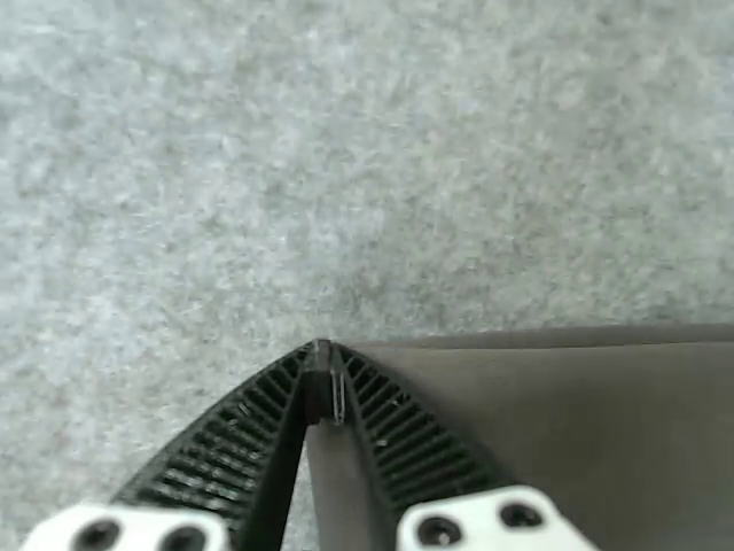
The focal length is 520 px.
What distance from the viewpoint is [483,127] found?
0.129 meters

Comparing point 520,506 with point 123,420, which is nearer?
point 520,506

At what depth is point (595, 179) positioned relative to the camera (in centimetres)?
13.2

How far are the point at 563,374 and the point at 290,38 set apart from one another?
4.10 inches

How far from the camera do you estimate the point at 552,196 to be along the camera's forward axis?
0.132 meters

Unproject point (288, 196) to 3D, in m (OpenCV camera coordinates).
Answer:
(-0.017, -0.018, 0.129)

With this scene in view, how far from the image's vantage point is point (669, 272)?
0.447ft

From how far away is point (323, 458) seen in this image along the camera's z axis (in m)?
0.129

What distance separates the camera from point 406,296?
13.4 centimetres

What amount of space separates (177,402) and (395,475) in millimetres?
73

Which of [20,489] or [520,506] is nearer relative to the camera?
[520,506]

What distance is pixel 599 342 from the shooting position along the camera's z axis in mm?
132

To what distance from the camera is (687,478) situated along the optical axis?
13.5cm

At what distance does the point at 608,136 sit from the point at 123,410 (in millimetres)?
141

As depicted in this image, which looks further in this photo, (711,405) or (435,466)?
(711,405)

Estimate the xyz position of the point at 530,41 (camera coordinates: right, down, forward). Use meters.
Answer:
(0.043, -0.055, 0.127)

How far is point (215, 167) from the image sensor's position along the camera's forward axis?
12.7cm

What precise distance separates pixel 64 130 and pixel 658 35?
146 mm

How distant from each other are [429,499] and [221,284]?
0.075m

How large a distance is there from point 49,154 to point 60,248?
0.074 feet

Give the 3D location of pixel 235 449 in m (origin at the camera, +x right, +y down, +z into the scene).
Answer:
(-0.021, 0.031, 0.090)
